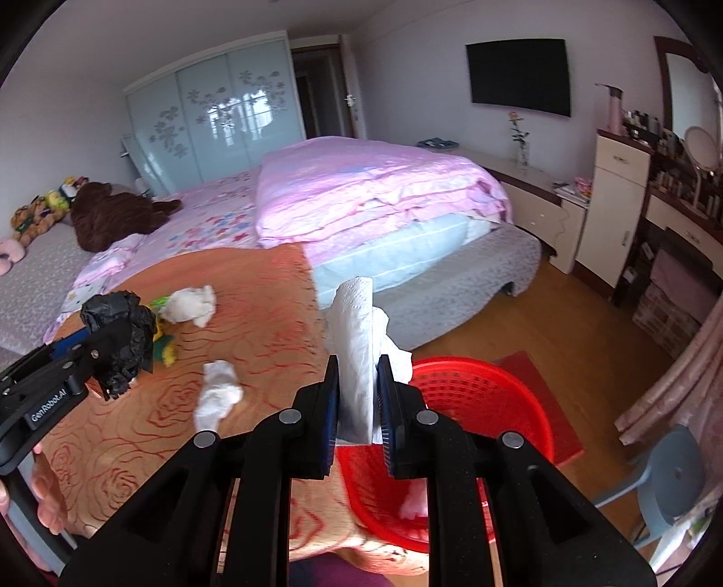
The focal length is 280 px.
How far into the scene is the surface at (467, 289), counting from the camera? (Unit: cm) Close to 91.5 centimeters.
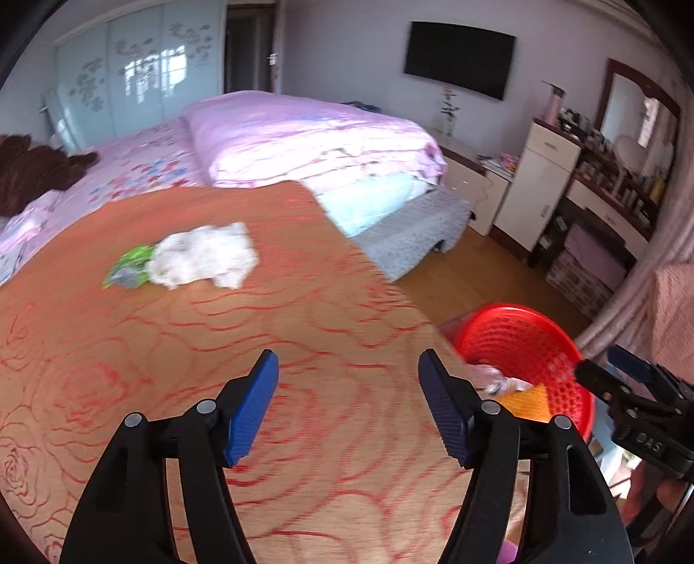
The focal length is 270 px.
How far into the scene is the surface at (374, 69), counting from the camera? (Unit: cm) Close to 187.4 centimeters.
